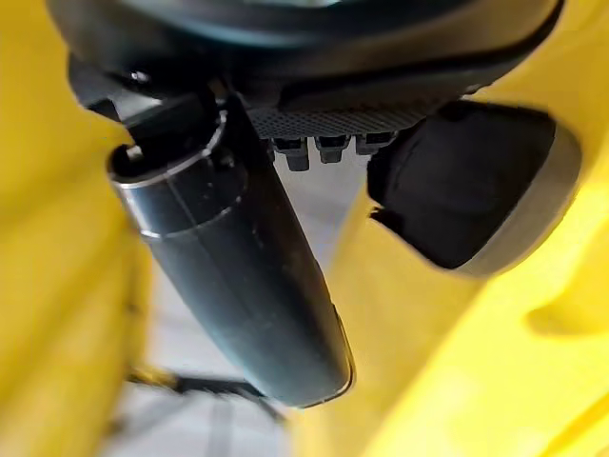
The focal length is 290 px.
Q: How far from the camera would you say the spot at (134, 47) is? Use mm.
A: approx. 45 millimetres
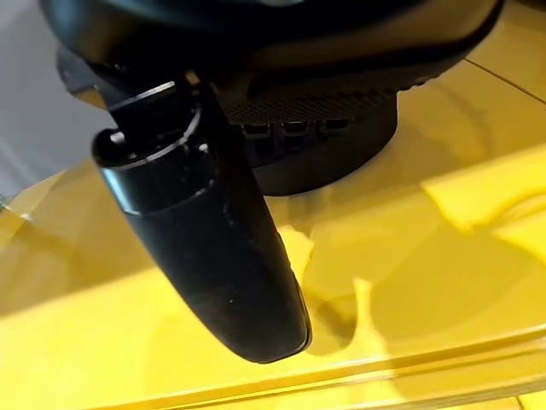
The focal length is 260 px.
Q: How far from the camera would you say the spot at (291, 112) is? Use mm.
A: approx. 69 millimetres
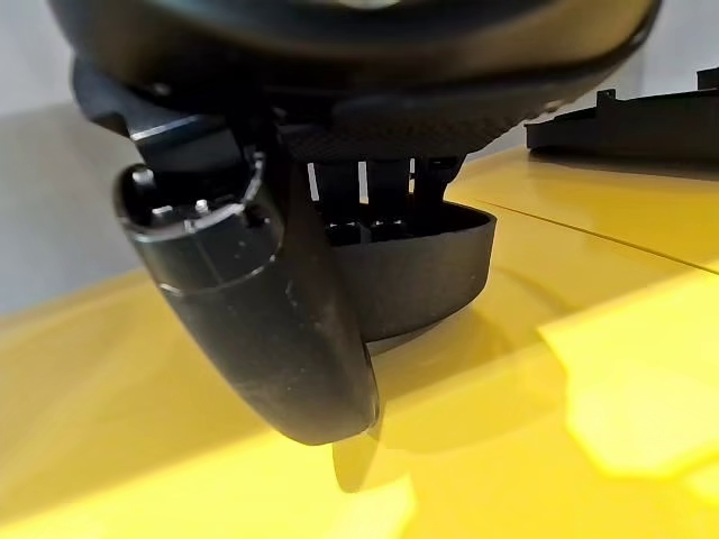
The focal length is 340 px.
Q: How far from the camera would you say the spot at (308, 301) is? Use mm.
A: approx. 66 millimetres
